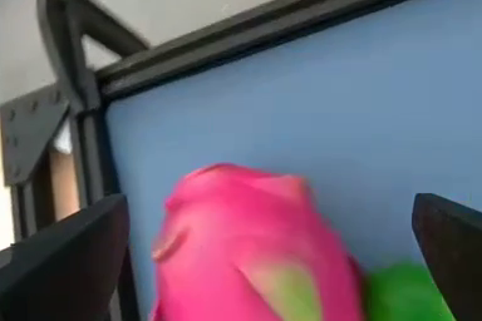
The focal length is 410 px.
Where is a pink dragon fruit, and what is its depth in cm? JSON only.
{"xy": [257, 302], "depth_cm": 15.1}
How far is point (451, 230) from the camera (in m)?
0.089
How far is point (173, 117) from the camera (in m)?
0.264
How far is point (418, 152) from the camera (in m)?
0.214
